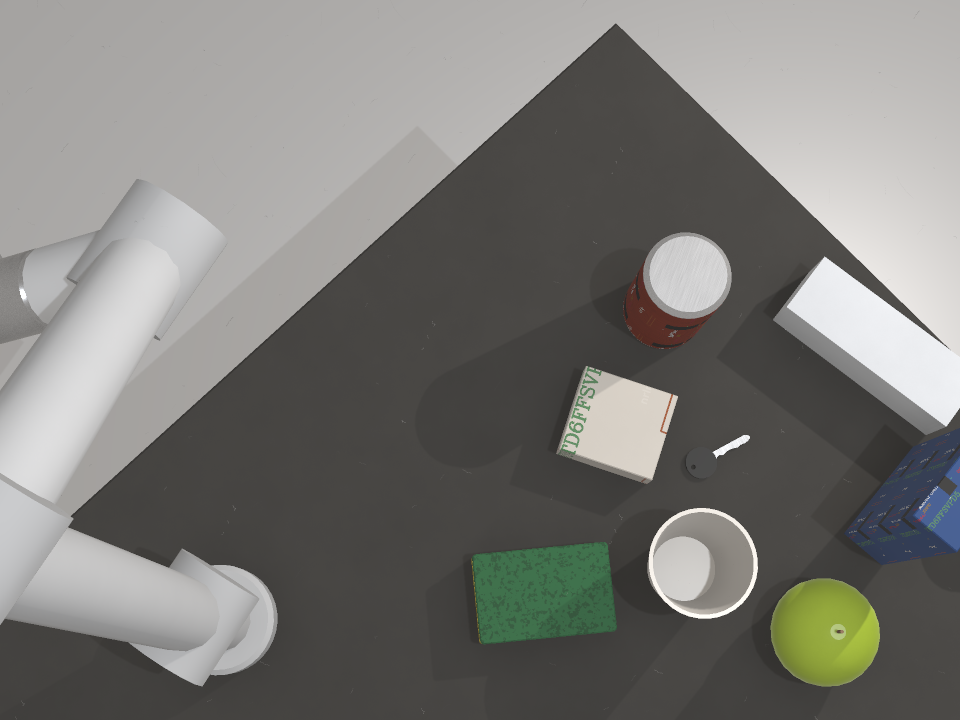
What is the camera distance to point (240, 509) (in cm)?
114.8

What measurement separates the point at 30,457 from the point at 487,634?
21.71 inches

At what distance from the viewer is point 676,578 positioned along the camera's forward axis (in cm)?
114.5

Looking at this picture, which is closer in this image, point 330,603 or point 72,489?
point 330,603

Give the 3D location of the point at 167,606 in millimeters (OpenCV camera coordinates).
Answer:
(-178, 141, 827)

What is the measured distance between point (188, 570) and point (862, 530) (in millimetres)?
512

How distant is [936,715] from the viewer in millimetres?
1136

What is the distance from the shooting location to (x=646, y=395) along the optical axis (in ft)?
3.761

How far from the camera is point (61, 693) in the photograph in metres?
1.117

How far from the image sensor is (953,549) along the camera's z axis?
991 millimetres

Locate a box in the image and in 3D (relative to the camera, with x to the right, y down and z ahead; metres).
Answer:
(915, 506), at (0.303, 0.102, 1.008)

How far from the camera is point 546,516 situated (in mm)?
1155

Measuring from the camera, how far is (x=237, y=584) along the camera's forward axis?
98.2cm

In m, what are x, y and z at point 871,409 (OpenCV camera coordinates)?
(0.319, 0.040, 1.181)

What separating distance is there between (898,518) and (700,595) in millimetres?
185

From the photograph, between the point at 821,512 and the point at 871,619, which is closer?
the point at 871,619

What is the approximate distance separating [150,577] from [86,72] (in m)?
1.442

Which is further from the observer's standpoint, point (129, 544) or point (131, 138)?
point (131, 138)

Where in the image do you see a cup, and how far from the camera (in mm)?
(702, 563), 1148 mm
